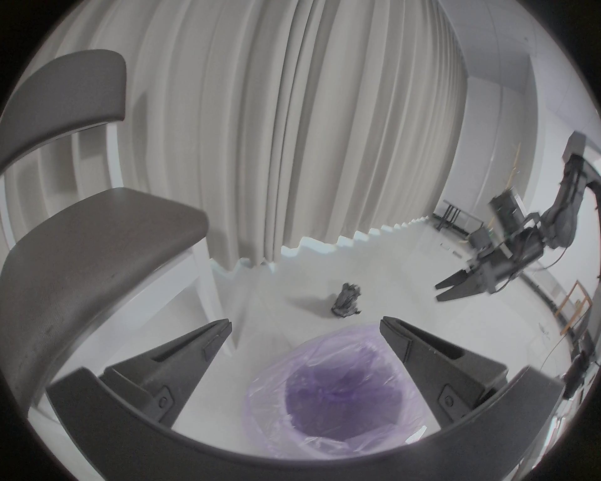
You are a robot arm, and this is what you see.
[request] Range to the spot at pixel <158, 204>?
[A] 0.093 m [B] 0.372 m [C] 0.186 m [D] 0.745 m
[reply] [C] 0.186 m
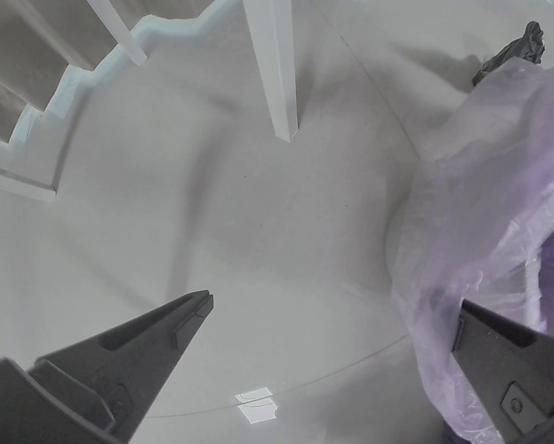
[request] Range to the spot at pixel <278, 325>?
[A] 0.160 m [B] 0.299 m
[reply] [B] 0.299 m
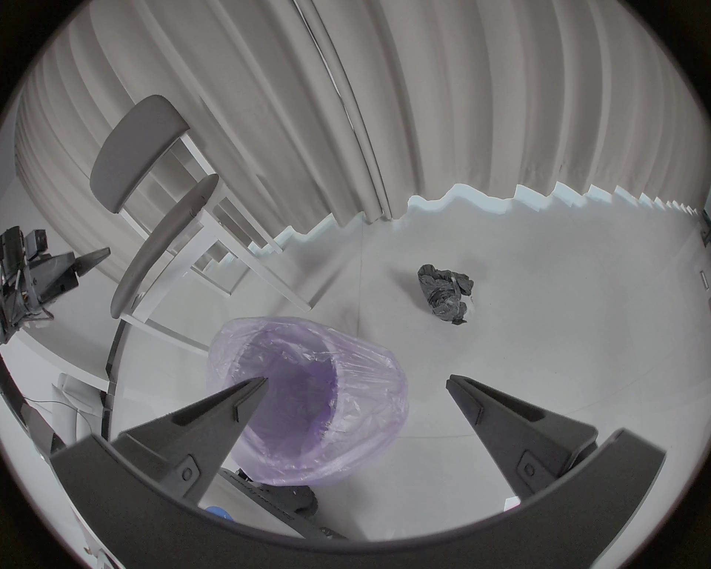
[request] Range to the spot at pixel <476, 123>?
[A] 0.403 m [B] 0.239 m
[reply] [A] 0.403 m
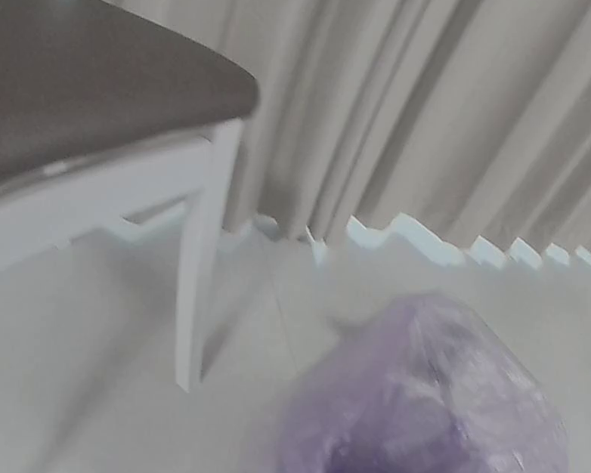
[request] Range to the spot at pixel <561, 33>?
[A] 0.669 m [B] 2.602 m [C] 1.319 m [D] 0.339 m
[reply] [A] 0.669 m
